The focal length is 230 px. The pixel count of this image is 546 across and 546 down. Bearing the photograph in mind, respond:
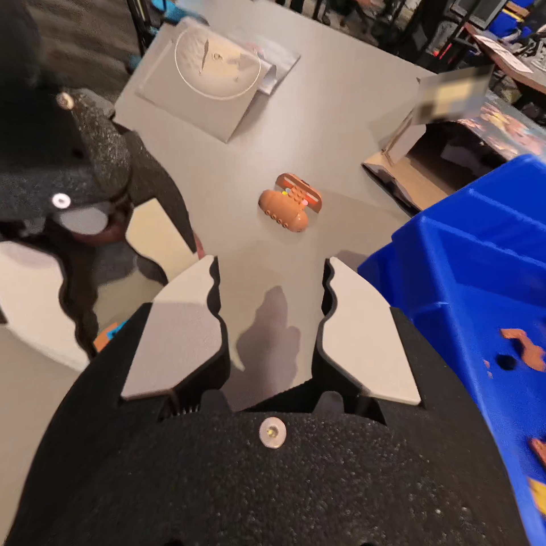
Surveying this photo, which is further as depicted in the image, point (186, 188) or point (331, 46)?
point (331, 46)

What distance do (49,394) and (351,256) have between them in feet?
0.904

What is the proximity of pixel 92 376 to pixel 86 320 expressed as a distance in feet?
0.405

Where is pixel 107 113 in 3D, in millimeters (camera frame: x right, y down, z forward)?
(-79, -76, 109)

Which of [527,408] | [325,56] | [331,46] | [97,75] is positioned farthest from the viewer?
[97,75]

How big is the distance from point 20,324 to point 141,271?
8.1 cm

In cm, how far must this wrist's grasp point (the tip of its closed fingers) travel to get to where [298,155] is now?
23.6

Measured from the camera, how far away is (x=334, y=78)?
18.00 inches

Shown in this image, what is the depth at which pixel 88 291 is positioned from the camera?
6.83 inches

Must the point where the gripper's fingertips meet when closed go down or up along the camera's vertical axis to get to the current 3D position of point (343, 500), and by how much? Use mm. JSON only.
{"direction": "down", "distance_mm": 49}

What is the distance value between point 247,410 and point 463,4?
7.510 feet

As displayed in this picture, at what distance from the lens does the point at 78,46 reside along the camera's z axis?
5.040 ft

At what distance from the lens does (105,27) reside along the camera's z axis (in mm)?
1709

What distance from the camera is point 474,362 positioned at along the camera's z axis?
0.372ft

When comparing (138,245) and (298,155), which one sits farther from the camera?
(298,155)

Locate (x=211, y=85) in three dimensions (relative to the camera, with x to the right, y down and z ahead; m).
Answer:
(-0.078, -0.239, 0.292)

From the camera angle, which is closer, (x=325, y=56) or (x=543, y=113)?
(x=325, y=56)

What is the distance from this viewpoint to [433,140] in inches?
17.35

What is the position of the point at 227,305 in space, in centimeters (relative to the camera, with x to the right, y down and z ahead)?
(-3.9, 2.8, 19.8)

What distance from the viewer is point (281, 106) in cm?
36.0

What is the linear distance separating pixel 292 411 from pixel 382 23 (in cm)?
518.7

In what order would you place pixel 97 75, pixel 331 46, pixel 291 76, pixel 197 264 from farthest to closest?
pixel 97 75 → pixel 331 46 → pixel 291 76 → pixel 197 264

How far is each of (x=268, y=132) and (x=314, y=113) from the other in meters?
0.113

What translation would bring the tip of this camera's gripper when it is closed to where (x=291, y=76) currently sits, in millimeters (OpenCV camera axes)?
(34, -346, 268)

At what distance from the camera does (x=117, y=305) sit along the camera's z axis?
175 millimetres

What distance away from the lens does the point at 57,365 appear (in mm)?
149

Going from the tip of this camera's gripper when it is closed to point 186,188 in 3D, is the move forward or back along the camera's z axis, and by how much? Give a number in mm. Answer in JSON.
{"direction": "forward", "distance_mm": 96}
